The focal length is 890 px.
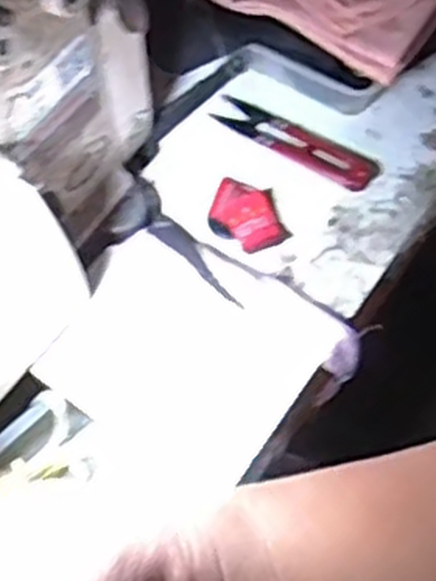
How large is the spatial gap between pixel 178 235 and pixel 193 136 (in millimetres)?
70

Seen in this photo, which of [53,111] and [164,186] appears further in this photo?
[164,186]

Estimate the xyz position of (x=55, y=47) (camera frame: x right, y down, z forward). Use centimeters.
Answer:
(-7.1, -10.6, 38.3)

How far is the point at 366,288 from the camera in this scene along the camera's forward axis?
47.6cm

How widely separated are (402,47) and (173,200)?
0.154 metres

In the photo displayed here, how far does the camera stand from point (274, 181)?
1.655 feet

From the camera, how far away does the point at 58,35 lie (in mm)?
382

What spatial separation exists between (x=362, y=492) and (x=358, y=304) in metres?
0.166

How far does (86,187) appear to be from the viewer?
1.566 ft

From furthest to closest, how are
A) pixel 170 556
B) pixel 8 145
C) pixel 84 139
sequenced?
pixel 84 139, pixel 8 145, pixel 170 556

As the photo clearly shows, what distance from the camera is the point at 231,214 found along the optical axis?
0.494 meters

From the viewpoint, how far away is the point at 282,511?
0.318 meters

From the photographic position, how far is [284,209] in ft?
1.634

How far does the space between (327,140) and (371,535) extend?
270 millimetres

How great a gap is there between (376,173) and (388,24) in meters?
0.085

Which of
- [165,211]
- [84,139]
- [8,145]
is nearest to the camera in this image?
[8,145]

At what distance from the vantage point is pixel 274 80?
0.538 metres

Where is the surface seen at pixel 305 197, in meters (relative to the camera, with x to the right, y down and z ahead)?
(0.050, -0.053, 0.501)

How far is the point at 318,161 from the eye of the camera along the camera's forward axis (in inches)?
20.09

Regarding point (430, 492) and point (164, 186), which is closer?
point (430, 492)

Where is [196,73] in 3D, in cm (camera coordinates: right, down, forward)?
(-1.3, -13.0, 52.9)

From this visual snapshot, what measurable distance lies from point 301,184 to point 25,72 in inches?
7.31

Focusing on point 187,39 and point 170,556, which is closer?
point 170,556
